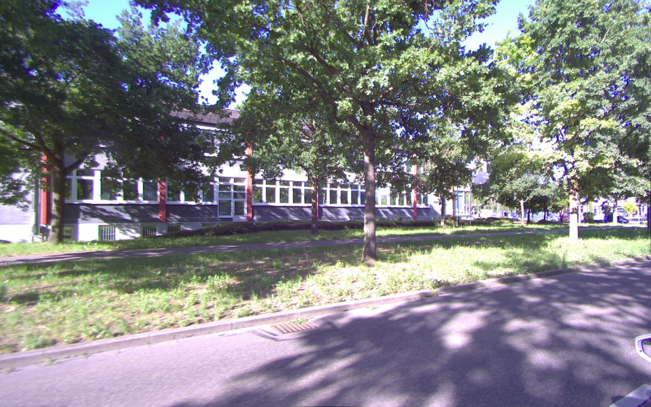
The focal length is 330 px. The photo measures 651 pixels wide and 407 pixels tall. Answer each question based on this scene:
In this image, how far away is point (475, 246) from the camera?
1252cm

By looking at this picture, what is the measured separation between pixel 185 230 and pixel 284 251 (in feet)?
34.1

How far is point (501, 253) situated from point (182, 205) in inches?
792

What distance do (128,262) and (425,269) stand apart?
24.2 ft

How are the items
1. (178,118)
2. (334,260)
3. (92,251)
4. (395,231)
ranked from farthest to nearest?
(395,231)
(178,118)
(92,251)
(334,260)

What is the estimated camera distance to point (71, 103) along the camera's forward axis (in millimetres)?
12913

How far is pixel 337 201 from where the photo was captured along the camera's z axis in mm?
30165

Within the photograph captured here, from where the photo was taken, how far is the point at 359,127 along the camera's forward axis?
9.55 meters

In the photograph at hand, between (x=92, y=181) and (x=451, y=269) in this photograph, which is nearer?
(x=451, y=269)

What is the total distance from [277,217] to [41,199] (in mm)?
13949

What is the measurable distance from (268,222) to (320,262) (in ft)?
44.5

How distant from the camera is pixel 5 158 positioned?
8641 mm

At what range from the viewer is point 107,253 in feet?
33.5

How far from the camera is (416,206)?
117 ft

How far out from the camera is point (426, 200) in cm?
3654

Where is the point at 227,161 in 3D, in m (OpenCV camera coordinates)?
(-3.00, -1.26, 9.97)

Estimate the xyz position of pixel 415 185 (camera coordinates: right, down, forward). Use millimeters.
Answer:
(7536, -1700, 28891)

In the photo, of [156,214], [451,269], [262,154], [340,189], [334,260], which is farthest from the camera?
[340,189]

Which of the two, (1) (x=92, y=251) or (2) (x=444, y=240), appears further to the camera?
(2) (x=444, y=240)

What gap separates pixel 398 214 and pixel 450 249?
816 inches

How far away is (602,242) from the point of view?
45.5ft

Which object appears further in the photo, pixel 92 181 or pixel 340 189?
pixel 340 189

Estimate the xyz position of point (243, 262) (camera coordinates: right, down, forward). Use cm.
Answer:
(-220, 142, 871)
